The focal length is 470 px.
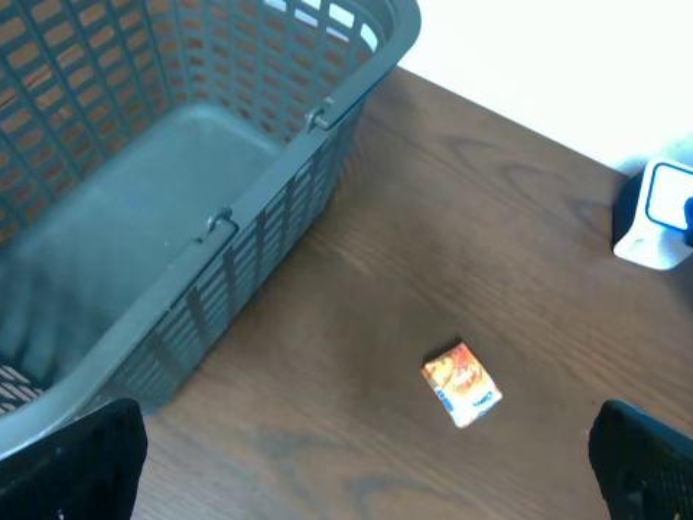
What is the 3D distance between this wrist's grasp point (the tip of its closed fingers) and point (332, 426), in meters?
0.406

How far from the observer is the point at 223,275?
0.330m

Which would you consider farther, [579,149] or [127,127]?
[579,149]

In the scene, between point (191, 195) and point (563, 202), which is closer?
point (191, 195)

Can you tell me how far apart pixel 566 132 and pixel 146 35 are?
570mm

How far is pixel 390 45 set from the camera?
33.6 cm

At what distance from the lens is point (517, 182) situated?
65.4 cm

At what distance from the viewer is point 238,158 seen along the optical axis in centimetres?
57.6

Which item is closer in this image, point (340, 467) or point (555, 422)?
point (340, 467)

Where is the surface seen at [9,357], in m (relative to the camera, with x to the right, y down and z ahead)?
(-0.312, 0.090, 0.443)

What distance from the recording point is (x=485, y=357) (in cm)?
53.2

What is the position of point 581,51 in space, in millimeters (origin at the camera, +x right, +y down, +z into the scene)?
(299, -266, 582)

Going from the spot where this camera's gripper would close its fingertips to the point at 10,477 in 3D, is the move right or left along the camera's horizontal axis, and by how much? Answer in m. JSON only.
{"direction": "left", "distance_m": 0.049}

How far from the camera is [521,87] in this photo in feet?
2.162

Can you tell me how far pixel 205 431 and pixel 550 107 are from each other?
0.613m

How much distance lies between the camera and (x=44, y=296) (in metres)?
0.472

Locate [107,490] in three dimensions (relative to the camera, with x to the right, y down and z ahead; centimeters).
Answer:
(-4.3, 4.2, 8.6)

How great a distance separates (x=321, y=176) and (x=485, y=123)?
392mm

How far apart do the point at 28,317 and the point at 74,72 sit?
9.31 inches

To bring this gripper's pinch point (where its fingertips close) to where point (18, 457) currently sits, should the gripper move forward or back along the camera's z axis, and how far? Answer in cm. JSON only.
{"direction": "back", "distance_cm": 2.4}

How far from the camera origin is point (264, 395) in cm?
48.2

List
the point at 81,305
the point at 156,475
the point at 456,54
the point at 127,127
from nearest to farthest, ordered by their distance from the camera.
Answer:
the point at 156,475
the point at 81,305
the point at 127,127
the point at 456,54

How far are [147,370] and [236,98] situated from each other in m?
0.364

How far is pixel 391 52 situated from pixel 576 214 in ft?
1.418

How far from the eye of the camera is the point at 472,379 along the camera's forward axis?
48.4cm

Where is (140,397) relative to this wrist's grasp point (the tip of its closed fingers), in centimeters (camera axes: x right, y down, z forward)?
(-15.4, 6.8, 25.5)

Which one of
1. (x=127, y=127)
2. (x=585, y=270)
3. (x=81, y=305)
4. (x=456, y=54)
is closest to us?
(x=81, y=305)
